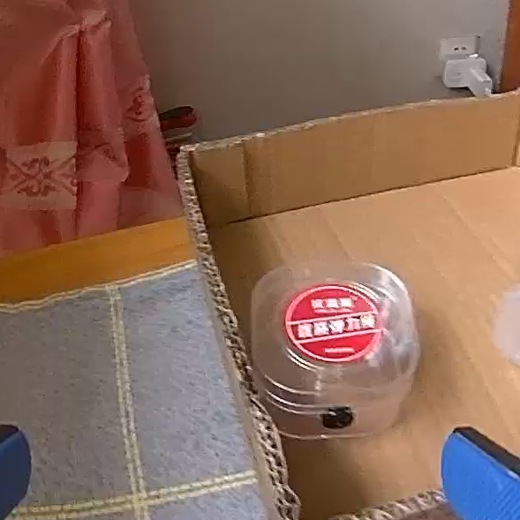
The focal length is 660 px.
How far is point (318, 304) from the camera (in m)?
0.299
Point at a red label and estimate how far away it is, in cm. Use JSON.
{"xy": [334, 324], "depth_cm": 29.2}
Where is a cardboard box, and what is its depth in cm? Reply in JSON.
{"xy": [432, 192], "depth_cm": 43.6}
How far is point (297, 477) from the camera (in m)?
0.286
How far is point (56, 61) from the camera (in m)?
0.731
